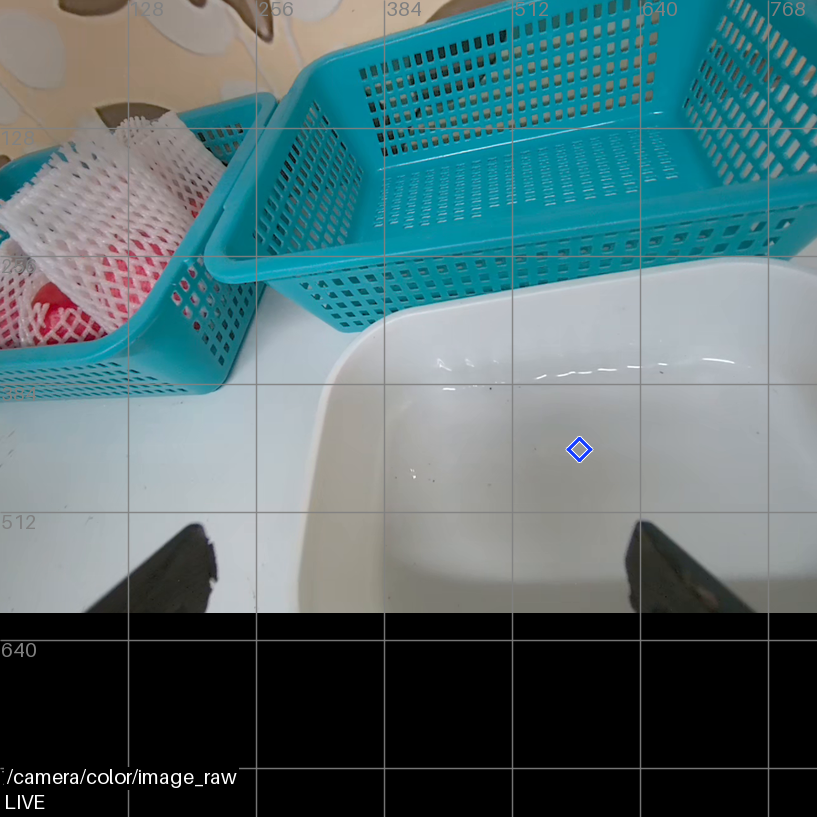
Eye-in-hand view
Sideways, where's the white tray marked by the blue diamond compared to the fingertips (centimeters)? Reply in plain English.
The arm's lateral step to align the jaws with the white tray marked by the blue diamond is 8.9 cm right.
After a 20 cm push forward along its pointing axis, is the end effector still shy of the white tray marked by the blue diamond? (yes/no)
No
